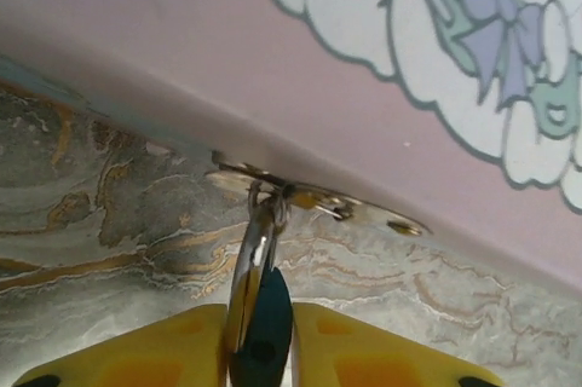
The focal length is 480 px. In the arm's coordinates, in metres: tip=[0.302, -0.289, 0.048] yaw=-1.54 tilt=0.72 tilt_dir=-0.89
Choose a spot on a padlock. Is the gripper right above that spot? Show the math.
Padlock: at (268, 344)
Spot straight below the gripper: (184, 286)
Gap right in the image: about -0.007 m, after correcting for the viewing angle (in raw pixels, the point is right of the landing spot)
Gap up in the image: about 0.004 m
Image right, in the arm's axes = (cos(yaw), sin(yaw)) = (cos(-1.54), sin(-1.54)) = (0.031, -1.000)
Image up, in the arm's axes = (-sin(yaw), cos(yaw)) = (1.000, 0.031)
Move = gap right * image right + gap up * image up = -0.007 * (0.031, -1.000) + 0.004 * (1.000, 0.031) = (0.004, 0.007) m
Goal = tip + move = (0.302, -0.289) + (0.004, 0.007) = (0.306, -0.282) m
Length of the move = sqrt(0.004^2 + 0.007^2) = 0.008 m
Lined up (within 0.02 m)? 0.008 < 0.02, so yes
